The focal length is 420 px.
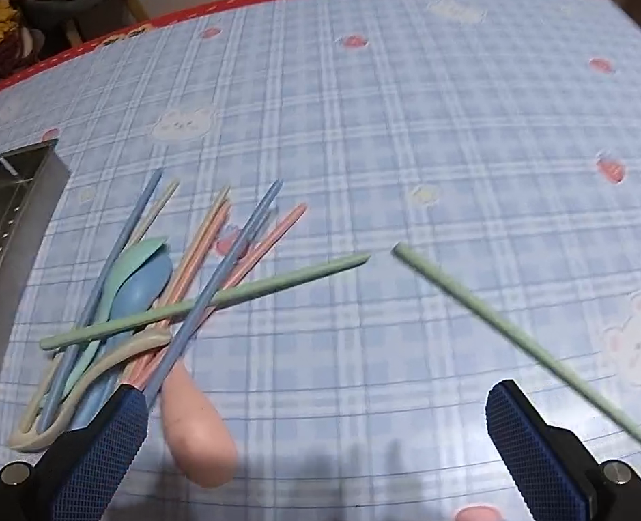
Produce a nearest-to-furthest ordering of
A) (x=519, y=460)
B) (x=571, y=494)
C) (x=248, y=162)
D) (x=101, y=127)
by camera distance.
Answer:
(x=571, y=494) → (x=519, y=460) → (x=248, y=162) → (x=101, y=127)

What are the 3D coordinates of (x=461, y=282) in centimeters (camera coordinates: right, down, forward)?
(8.6, 1.3, 24.6)

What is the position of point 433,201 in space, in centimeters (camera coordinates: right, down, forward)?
(7.7, -4.1, 27.8)

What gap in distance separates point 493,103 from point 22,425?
0.447 m

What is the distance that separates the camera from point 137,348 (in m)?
0.231

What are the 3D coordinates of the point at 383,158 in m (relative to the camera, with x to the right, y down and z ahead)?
(0.046, -0.076, 0.302)

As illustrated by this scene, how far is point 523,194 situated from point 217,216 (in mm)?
215

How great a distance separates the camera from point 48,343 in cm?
23.3

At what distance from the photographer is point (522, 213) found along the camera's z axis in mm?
263

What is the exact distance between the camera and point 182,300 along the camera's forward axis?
262 millimetres

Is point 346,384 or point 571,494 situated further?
point 346,384

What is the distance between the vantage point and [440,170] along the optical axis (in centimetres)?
29.0

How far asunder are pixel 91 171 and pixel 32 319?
0.150 meters

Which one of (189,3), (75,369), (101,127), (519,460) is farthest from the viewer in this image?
(189,3)

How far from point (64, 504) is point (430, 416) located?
18.9 cm

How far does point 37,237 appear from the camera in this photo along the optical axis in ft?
1.013

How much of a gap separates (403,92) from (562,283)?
0.207 metres

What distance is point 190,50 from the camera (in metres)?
0.429

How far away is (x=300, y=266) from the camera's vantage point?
0.878 feet

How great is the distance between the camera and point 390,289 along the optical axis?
0.251 meters

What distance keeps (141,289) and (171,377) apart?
6.2cm

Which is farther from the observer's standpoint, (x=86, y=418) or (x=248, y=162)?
(x=248, y=162)

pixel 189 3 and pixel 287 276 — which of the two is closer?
pixel 287 276
